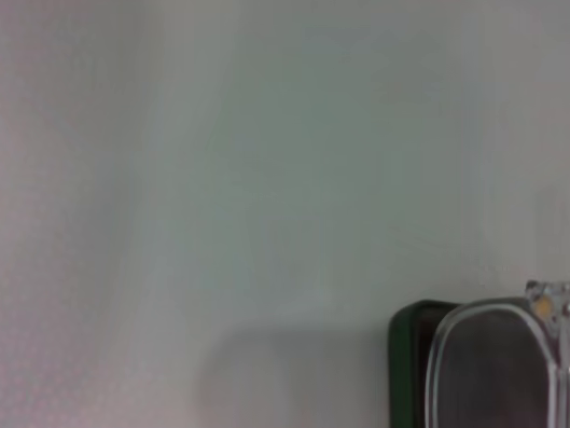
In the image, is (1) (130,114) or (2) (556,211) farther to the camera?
(2) (556,211)

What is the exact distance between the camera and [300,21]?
261mm

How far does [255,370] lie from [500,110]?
0.530 ft

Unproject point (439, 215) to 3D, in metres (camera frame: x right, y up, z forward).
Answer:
(0.060, 0.000, 0.251)

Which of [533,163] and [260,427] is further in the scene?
[533,163]

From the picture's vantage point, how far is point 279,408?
0.201m

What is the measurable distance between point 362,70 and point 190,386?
0.466ft

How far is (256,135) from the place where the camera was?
23.4 cm

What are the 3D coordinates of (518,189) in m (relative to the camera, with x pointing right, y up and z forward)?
(0.098, 0.010, 0.271)

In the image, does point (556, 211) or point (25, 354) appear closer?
point (25, 354)

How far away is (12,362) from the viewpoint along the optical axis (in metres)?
0.181

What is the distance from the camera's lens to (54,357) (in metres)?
0.185

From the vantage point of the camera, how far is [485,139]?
0.274 metres

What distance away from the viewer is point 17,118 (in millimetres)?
206

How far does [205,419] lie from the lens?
0.632 ft

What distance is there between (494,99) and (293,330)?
0.145 m

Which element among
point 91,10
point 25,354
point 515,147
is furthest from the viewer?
point 515,147

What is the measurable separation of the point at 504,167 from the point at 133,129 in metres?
0.153

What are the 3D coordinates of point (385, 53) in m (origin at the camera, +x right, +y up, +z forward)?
(0.042, 0.067, 0.272)

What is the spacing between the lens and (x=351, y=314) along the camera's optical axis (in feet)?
0.727

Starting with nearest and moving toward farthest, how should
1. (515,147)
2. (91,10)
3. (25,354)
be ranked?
(25,354), (91,10), (515,147)

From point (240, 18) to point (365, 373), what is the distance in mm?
139

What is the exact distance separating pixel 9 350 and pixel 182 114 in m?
0.093
